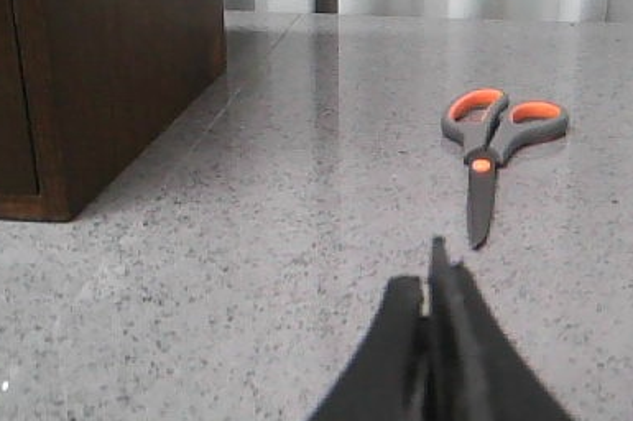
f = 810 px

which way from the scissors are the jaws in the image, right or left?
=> left
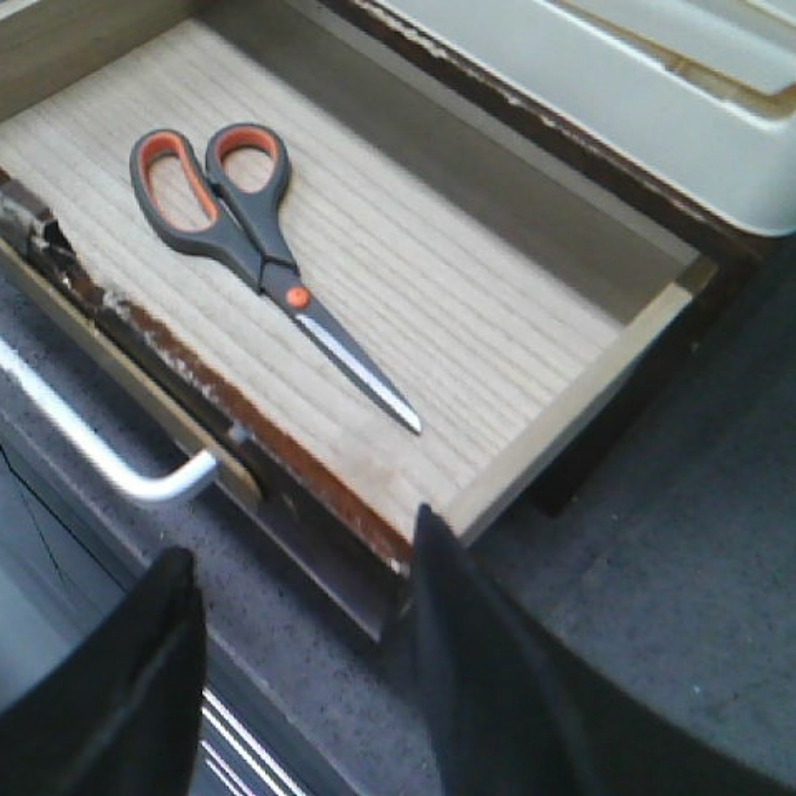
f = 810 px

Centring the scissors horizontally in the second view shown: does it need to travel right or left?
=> right
